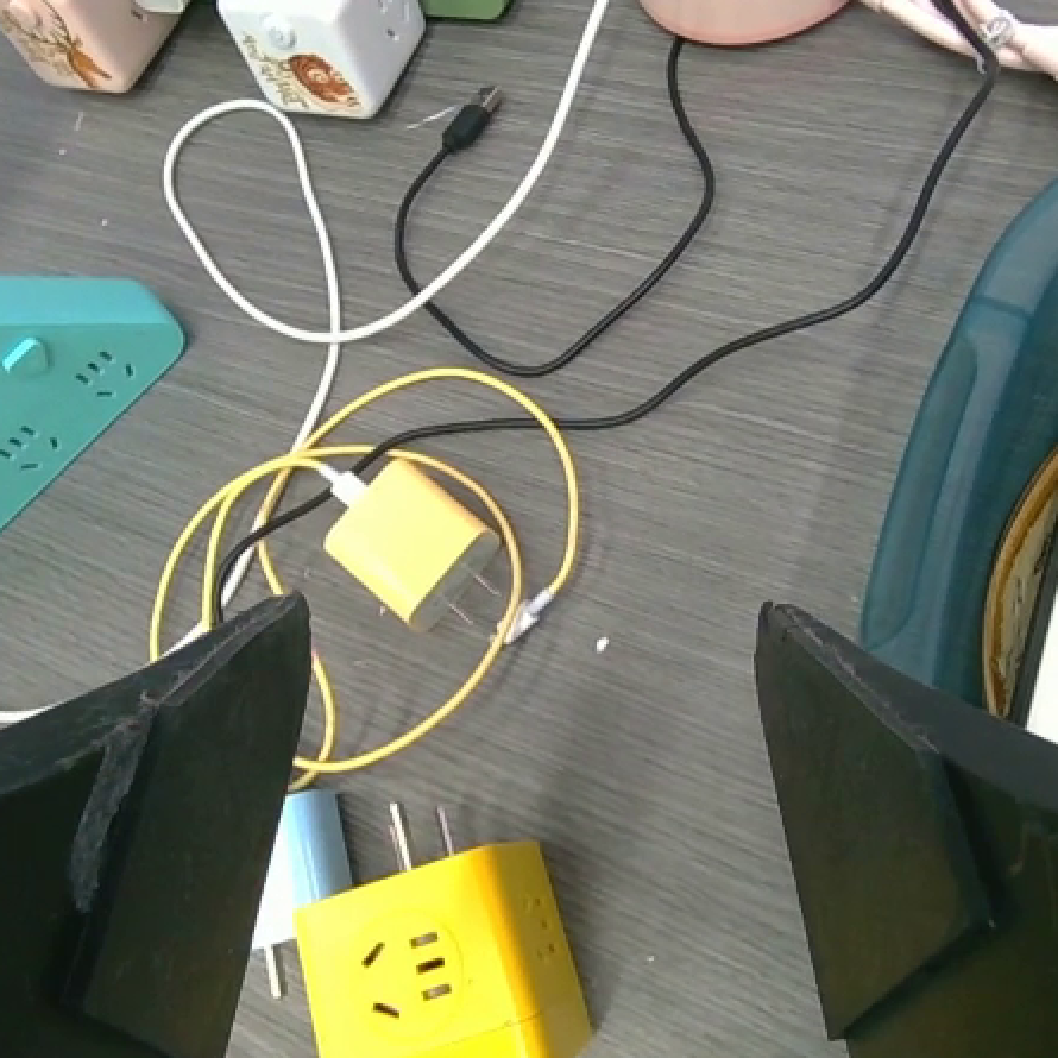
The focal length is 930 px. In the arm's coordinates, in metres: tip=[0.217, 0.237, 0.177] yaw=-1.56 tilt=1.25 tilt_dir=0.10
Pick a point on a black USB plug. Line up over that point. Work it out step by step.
Black USB plug: pixel (474, 115)
Where the gripper would land: (666, 749)
Error right in the picture ≈ -0.064 m
Error up in the picture ≈ 0.254 m
Picture right, in the arm's axes = (cos(yaw), sin(yaw)) = (cos(-1.56), sin(-1.56)) = (0.011, -1.000)
Picture up, in the arm's axes = (-sin(yaw), cos(yaw)) = (1.000, 0.011)
Move = error right * picture right + error up * picture up = -0.064 * (0.011, -1.000) + 0.254 * (1.000, 0.011) = (0.253, 0.067) m
Goal = tip + move = (0.217, 0.237) + (0.253, 0.067) = (0.470, 0.304) m
Length of the move = sqrt(0.253^2 + 0.067^2) = 0.262 m
Already lined up (within 0.02 m)? 0.262 >= 0.02, so no
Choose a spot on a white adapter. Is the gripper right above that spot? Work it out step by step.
White adapter: pixel (326, 20)
Where the gripper would land: (666, 749)
Error right in the picture ≈ -0.107 m
Error up in the picture ≈ 0.265 m
Picture right, in the arm's axes = (cos(yaw), sin(yaw)) = (cos(-1.56), sin(-1.56)) = (0.011, -1.000)
Picture up, in the arm's axes = (-sin(yaw), cos(yaw)) = (1.000, 0.011)
Move = error right * picture right + error up * picture up = -0.107 * (0.011, -1.000) + 0.265 * (1.000, 0.011) = (0.264, 0.110) m
Goal = tip + move = (0.217, 0.237) + (0.264, 0.110) = (0.481, 0.347) m
Length of the move = sqrt(0.264^2 + 0.110^2) = 0.286 m
Lined up (within 0.02 m)? 0.286 >= 0.02, so no
